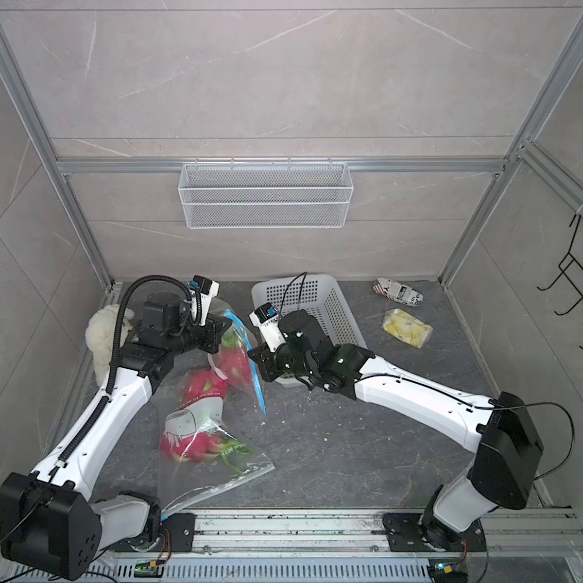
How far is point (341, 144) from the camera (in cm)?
91.0
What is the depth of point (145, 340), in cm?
60.4
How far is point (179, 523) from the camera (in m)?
0.761
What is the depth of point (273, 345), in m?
0.694
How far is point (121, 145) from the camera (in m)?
0.909
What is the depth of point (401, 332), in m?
1.060
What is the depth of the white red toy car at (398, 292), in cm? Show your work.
Endpoints: (374, 282), (421, 301)
Real size ~ 15.9 cm
Size in pixels = sqrt((421 - 374)**2 + (301 - 282)**2) = 51 px
Focal length ~ 350 px
Distance from the camera = focal length * real size / size in pixels = 350 * 15.9 / 51 = 109.1 cm
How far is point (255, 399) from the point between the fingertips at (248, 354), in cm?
10.3
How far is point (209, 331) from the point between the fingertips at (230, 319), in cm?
10.6
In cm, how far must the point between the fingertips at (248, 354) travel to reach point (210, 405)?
15.0
